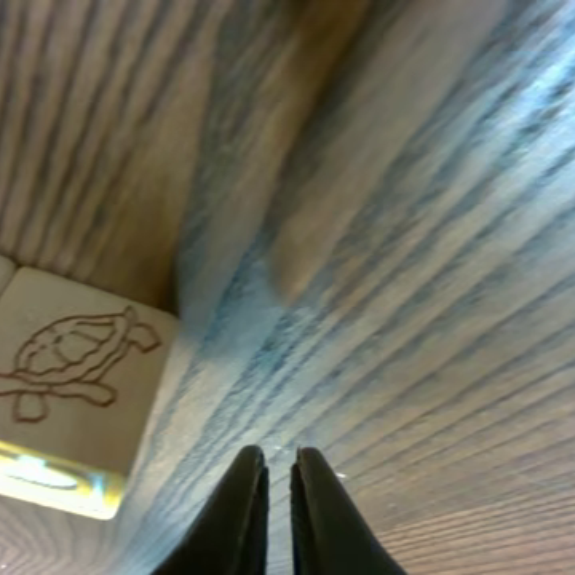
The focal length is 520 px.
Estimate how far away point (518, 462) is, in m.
0.120
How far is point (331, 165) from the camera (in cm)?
6.7
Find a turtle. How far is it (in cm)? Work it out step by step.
Position in the image: (74, 350)
Edges: (13, 412), (138, 320)
Size in the image = sqrt((138 - 13)**2 + (412 - 320)**2) = 155 px
Real size ~ 2.4 cm
Distance from the camera = focal length * real size / size in the image = 520 * 2.4 / 155 = 8.1 cm
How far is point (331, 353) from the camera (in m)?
0.098
